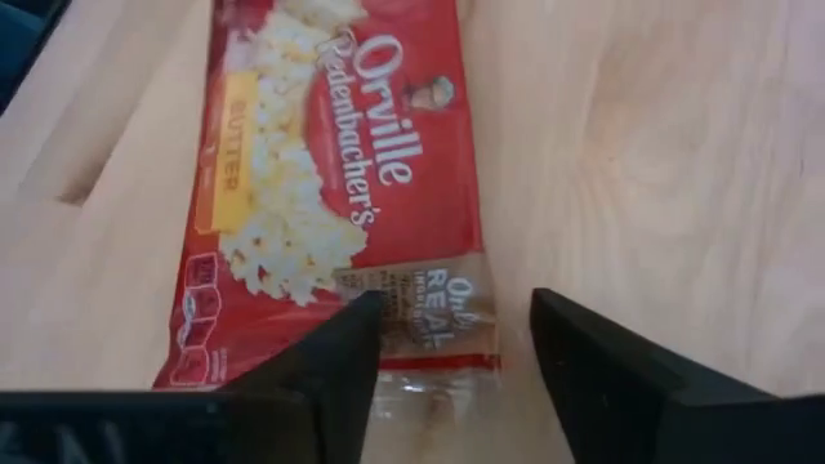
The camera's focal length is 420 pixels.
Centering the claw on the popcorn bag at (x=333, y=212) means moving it 0.035 meters to the left and 0.019 meters up.
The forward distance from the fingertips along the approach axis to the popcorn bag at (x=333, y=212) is 0.023 meters.
